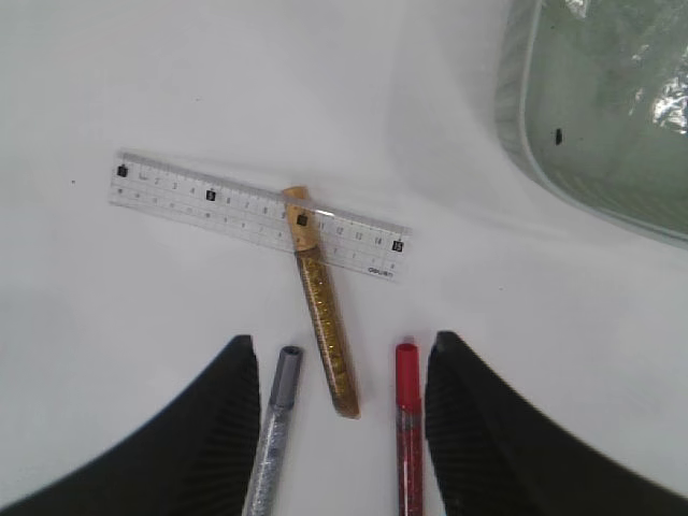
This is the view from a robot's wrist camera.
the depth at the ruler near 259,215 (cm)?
Around 27.8 cm.
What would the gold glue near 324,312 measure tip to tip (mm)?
Around 126 mm.
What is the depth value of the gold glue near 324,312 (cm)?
Around 27.5 cm.
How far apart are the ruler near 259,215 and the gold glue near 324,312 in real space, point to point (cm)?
Around 6.1 cm.
